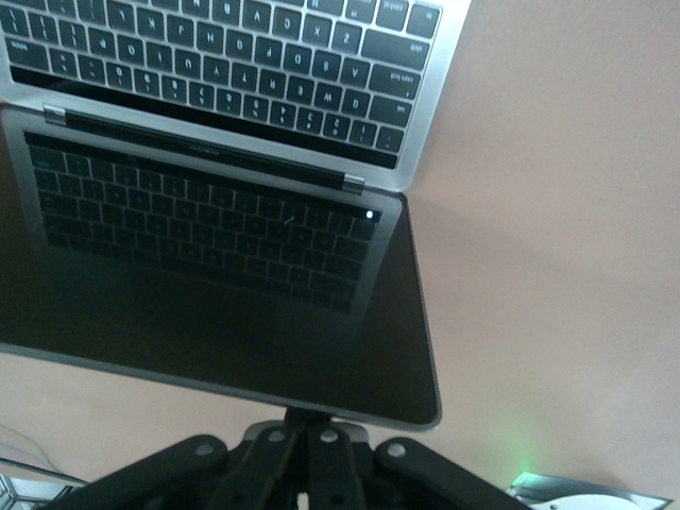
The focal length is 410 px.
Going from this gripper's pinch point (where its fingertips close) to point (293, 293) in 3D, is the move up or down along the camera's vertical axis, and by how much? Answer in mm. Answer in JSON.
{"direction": "up", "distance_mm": 42}

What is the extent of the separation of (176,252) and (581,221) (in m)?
0.291

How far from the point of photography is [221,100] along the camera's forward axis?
279mm

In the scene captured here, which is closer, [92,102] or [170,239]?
[170,239]

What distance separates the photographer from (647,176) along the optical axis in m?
0.293

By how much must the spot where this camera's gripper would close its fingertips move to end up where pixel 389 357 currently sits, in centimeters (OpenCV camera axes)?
(3.0, -1.9, 0.1)

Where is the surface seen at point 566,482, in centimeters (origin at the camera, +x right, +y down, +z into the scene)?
(28.1, 28.4, 51.1)

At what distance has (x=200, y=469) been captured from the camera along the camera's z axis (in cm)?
10.2

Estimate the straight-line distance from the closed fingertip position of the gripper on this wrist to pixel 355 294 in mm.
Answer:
58

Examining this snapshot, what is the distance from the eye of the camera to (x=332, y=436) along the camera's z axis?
11.6cm

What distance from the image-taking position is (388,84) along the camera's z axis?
265 millimetres

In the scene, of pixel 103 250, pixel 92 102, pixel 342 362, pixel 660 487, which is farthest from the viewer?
pixel 660 487

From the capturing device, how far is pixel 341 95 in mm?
271

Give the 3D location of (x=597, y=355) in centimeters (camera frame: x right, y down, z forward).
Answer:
(24.3, 9.4, 38.9)

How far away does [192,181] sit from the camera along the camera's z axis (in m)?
0.265

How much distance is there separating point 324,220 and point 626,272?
0.855 feet

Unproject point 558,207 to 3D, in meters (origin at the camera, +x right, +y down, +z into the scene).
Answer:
(0.164, -0.037, 0.311)

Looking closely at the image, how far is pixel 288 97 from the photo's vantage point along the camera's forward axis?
0.275 metres

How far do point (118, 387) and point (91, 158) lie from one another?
0.317m

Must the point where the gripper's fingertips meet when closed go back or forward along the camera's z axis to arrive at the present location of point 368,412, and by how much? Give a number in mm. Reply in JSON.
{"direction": "back", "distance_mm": 23}

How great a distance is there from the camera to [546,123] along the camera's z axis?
0.914 ft

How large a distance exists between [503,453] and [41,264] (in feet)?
1.642

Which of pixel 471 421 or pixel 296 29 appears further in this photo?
pixel 471 421

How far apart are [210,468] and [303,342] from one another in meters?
0.068

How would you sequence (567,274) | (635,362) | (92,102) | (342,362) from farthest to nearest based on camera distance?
(635,362), (567,274), (92,102), (342,362)

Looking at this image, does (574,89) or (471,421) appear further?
(471,421)

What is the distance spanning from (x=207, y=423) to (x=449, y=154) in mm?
418
